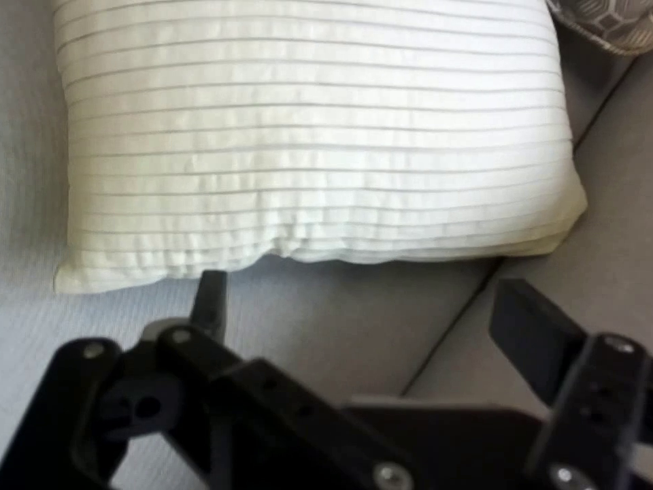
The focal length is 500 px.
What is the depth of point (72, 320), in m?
0.414
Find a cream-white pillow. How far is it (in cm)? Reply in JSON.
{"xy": [311, 150], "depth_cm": 33.1}
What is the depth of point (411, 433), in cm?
8.9
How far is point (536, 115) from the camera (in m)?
0.372
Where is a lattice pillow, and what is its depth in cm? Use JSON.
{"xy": [615, 21], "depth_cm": 43.9}
